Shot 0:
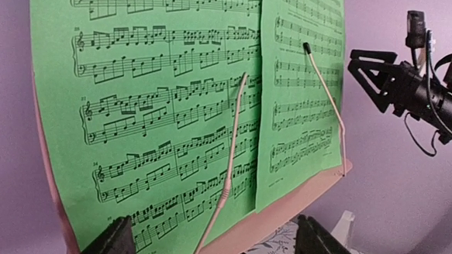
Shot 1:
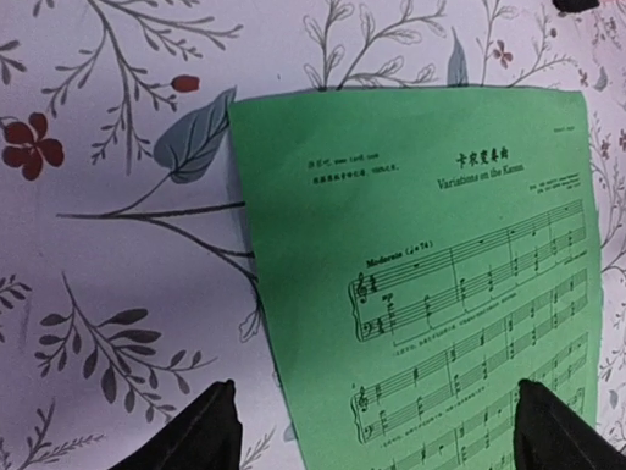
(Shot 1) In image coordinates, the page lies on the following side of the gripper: right.
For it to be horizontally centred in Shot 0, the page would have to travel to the right.
